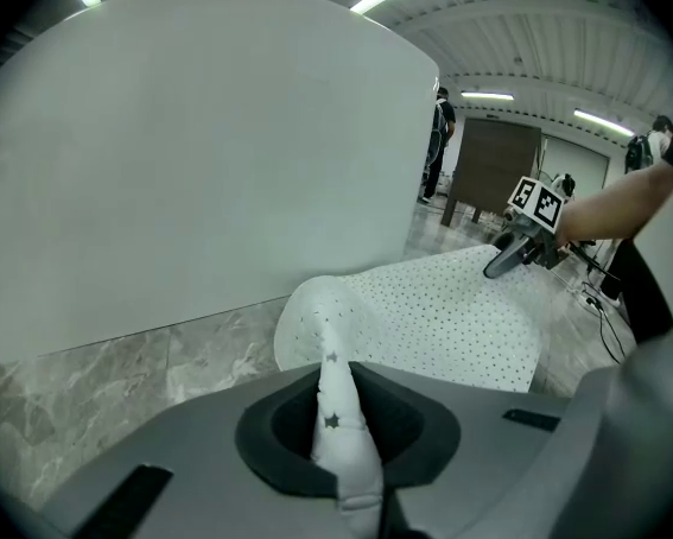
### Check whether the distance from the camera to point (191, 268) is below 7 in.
No

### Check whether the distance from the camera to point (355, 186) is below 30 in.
Yes

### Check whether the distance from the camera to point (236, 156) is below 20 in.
Yes

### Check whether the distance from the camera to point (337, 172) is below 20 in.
Yes

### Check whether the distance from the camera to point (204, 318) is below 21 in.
Yes

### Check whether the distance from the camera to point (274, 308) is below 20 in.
Yes

